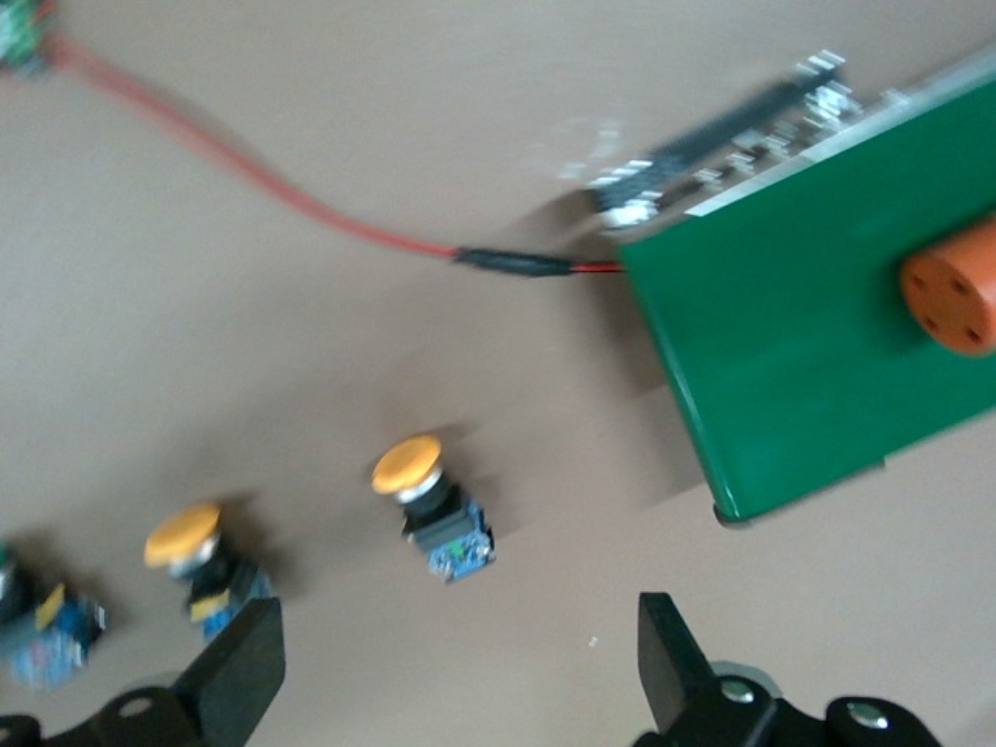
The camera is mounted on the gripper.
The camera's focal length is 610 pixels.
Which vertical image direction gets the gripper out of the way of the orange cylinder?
Down.
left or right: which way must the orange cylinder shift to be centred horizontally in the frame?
Left.
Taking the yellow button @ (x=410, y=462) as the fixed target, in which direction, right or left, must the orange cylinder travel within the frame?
Left.
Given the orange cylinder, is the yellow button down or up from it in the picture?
Down.
